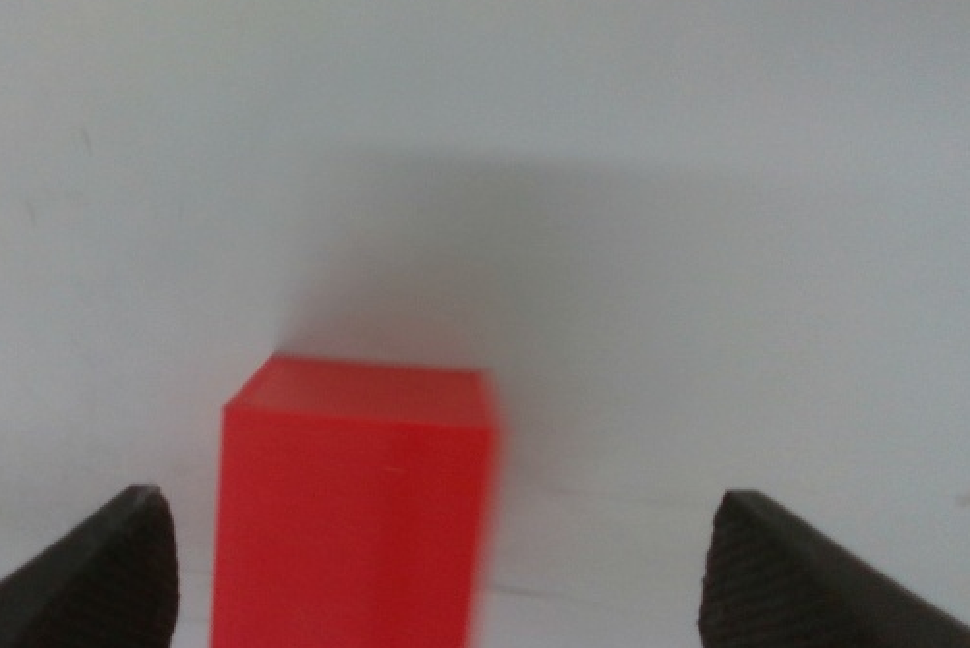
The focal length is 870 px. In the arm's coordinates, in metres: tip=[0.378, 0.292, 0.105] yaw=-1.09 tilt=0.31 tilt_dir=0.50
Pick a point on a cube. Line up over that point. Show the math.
Cube: at (352, 532)
Going straight down, the gripper lands at: (426, 494)
Error right in the image ≈ -0.013 m
Error up in the image ≈ -0.007 m
Image right, in the arm's axes = (cos(yaw), sin(yaw)) = (cos(-1.09), sin(-1.09)) = (0.462, -0.887)
Image up, in the arm's axes = (-sin(yaw), cos(yaw)) = (0.887, 0.462)
Move = error right * image right + error up * image up = -0.013 * (0.462, -0.887) + (-0.007) * (0.887, 0.462) = (-0.012, 0.008) m
New position = tip + move = (0.378, 0.292) + (-0.012, 0.008) = (0.366, 0.300) m
Distance to move = sqrt((-0.012)^2 + 0.008^2) = 0.014 m
Lined up already (within 0.02 m)? 0.014 < 0.02, so yes
